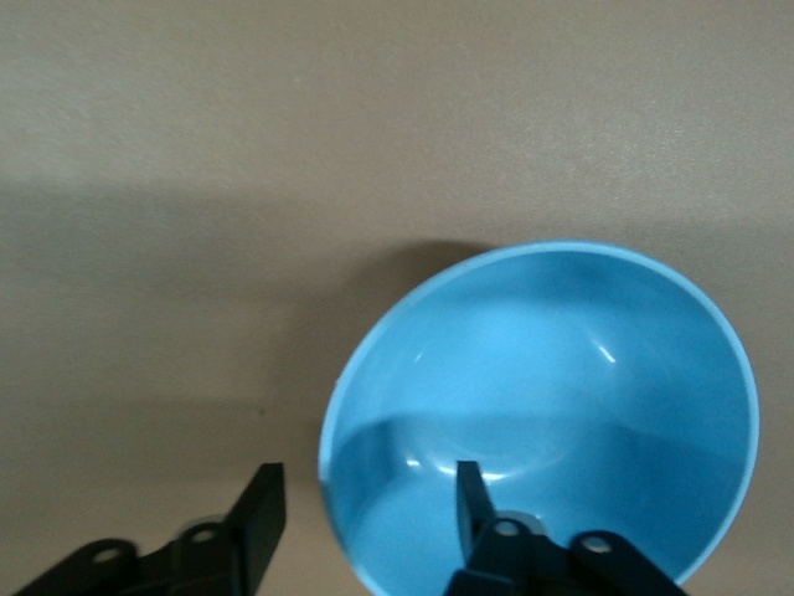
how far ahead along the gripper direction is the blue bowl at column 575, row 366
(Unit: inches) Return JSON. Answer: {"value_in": 1.2}
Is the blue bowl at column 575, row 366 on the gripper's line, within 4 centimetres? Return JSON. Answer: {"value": false}
